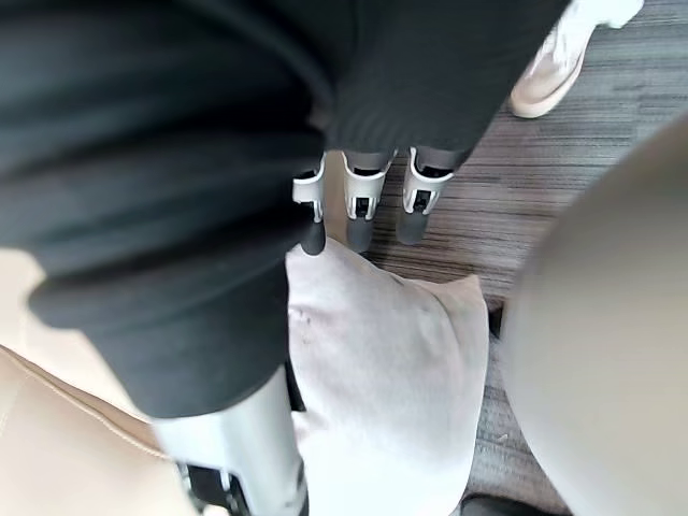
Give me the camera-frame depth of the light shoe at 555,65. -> 49.5 centimeters
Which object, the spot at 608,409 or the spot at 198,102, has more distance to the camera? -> the spot at 608,409
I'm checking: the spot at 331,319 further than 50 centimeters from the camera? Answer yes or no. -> no
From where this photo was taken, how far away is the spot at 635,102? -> 48.9 centimeters
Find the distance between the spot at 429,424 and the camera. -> 34.9 centimeters
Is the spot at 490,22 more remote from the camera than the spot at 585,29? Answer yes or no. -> no
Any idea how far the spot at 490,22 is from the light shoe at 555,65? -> 61.0 centimeters
